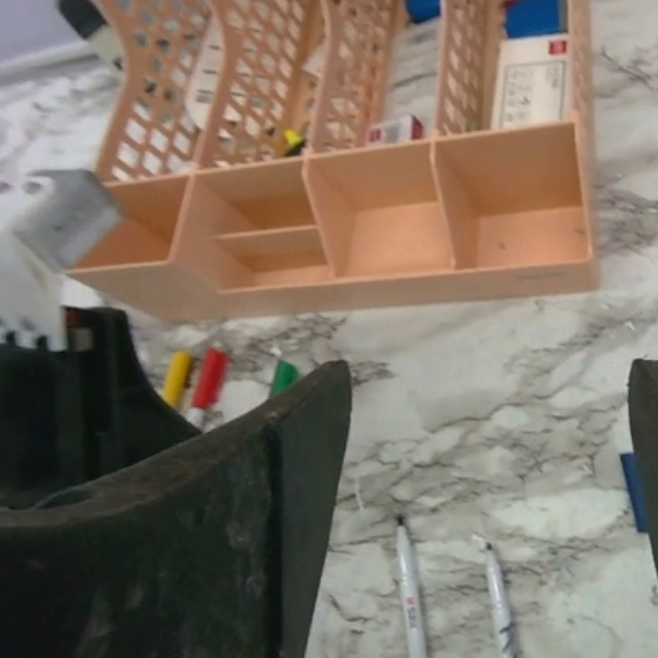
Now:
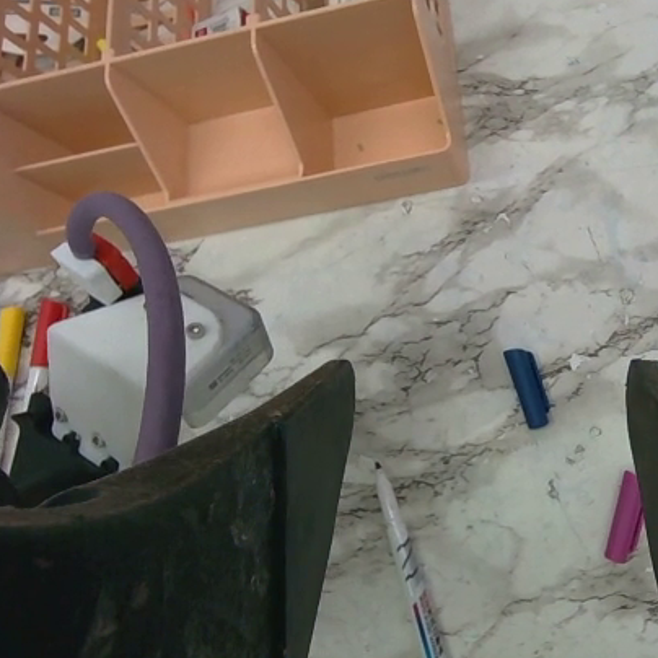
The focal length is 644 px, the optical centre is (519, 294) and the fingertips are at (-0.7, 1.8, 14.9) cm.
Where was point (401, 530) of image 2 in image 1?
[505, 613]
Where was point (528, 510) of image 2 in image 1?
[629, 613]
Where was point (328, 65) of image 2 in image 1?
[488, 175]
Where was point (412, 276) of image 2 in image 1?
[539, 370]
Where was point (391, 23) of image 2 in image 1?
[552, 146]
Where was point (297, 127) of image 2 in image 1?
[454, 226]
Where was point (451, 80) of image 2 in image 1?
[593, 195]
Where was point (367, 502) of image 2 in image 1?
[474, 580]
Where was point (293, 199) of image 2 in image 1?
[440, 287]
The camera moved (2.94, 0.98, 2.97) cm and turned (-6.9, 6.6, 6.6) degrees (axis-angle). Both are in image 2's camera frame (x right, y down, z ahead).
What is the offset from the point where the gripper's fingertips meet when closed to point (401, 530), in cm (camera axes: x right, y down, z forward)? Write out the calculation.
In image 1: (505, 613)
Lens distortion: small
With the camera's turn undone = (505, 613) rotated by (6.9, -6.6, -6.6) degrees = (464, 527)
Parallax in x = 464 - 401 = 63 px
Pixels from centre = 464 - 519 = -55 px
Depth = (focal length * move right - pixels from centre * move ahead) / parallax = (644 * 2.94 - (-55) * 2.97) / 63 = (1893.36 - (-163.35)) / 63 = 2056.71 / 63 = 32.6 cm
Right of the camera = (x - centre x) * depth / focal length = (401 - 519) * 32.6 / 644 = -6.0 cm
Down from the camera = (y - centre y) * depth / focal length = (530 - 294) * 32.6 / 644 = 11.9 cm
Offset = (right, down, depth) - fingertips = (-6.0, 11.9, 32.6) - (-0.7, 1.8, 14.9) = (-5.3, 10.1, 17.7) cm
Would closing now pinch that exact spot? no
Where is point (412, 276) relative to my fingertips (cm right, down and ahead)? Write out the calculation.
In image 1: (539, 370)
Lens distortion: small
With the camera's turn undone = (539, 370) rotated by (6.9, -6.6, -6.6) degrees = (469, 294)
Parallax in x = 469 - 412 = 57 px
Pixels from centre = 469 - 519 = -50 px
Depth = (focal length * move right - pixels from centre * move ahead) / parallax = (644 * 2.94 - (-50) * 2.97) / 57 = (1893.36 - (-148.5)) / 57 = 2041.86 / 57 = 35.8 cm
Right of the camera = (x - centre x) * depth / focal length = (412 - 519) * 35.8 / 644 = -5.9 cm
Down from the camera = (y - centre y) * depth / focal length = (276 - 294) * 35.8 / 644 = -1.0 cm
Offset = (right, down, depth) - fingertips = (-5.9, -1.0, 35.8) - (-0.7, 1.8, 14.9) = (-5.2, -2.8, 20.9) cm
Would closing now pinch that exact spot? no
